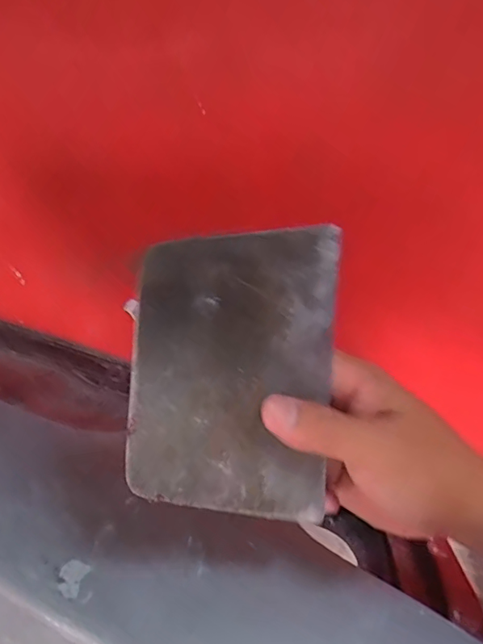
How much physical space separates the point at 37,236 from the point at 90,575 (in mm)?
1187

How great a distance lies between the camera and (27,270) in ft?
4.42

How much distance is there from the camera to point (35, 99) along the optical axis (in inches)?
42.94

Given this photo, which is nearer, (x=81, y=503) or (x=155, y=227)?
(x=81, y=503)

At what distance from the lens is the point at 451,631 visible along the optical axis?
27.4 cm

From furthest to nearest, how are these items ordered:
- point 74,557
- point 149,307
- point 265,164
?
point 265,164
point 74,557
point 149,307

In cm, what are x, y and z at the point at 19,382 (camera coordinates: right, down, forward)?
(-24.3, 6.7, 55.7)

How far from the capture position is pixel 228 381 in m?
0.24

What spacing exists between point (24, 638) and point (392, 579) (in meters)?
0.24

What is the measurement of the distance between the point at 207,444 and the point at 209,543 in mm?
84

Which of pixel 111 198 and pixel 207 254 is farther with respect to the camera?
pixel 111 198

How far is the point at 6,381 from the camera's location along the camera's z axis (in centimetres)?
55.8

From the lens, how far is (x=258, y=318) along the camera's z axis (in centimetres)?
24.1

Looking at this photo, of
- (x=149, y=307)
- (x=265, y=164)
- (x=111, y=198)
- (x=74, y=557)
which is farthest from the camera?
(x=111, y=198)

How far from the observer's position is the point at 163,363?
0.757 feet

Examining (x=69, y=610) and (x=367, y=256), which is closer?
(x=69, y=610)

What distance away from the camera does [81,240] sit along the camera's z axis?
4.357 feet

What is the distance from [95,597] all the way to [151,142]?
1012 millimetres

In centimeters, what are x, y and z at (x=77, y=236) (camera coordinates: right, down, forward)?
(-42.3, -22.1, 131.9)

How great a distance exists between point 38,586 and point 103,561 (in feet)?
0.11

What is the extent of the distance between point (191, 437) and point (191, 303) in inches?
2.42

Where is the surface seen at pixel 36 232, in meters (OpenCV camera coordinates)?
(-0.521, -0.227, 1.297)

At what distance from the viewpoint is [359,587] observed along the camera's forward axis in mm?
282
